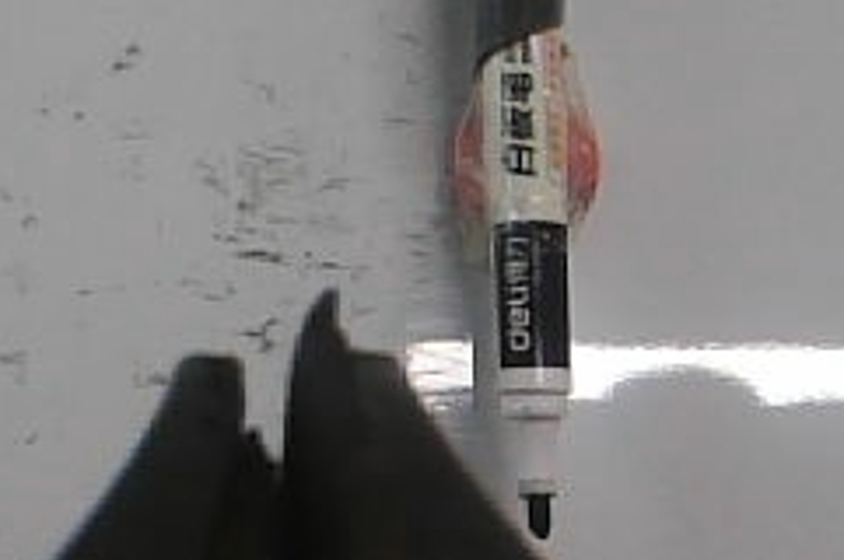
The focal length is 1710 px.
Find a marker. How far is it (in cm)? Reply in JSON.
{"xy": [523, 138], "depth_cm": 32.6}
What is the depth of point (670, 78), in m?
0.35
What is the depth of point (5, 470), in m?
0.34
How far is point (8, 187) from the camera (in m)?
0.35
